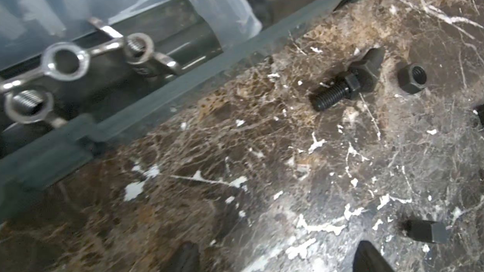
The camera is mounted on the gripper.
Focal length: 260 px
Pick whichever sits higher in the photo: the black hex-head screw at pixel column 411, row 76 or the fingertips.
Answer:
In the photo, the black hex-head screw at pixel column 411, row 76 appears higher than the fingertips.
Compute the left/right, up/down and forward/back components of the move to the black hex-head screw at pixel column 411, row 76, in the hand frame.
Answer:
To get to the black hex-head screw at pixel column 411, row 76: 107 millimetres to the right, 16 millimetres up and 131 millimetres forward.
